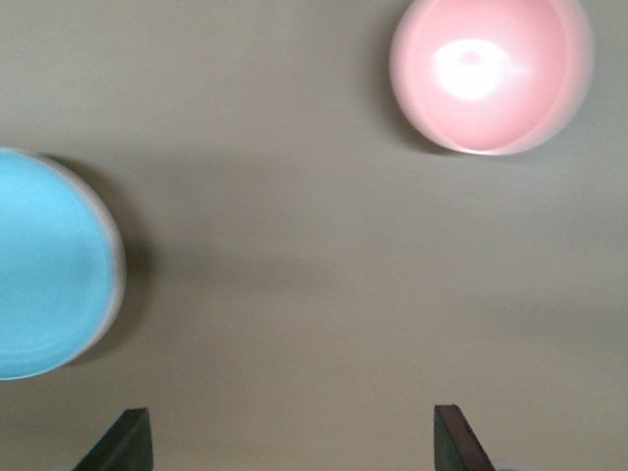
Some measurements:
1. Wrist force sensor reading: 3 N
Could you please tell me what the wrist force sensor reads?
3 N
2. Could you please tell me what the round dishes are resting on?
They are resting on a plain greyish-brown surface.
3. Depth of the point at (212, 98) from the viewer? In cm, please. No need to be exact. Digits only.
42
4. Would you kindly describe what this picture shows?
A pink bowl and a partly visible blue dish sit on a plain greyish-brown surface, with the dark tips of a gripper at the bottom edge.
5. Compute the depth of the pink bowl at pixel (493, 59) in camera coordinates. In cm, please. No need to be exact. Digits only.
39
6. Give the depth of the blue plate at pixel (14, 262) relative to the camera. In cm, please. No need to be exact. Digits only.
43
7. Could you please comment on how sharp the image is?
Slightly blurry and soft.
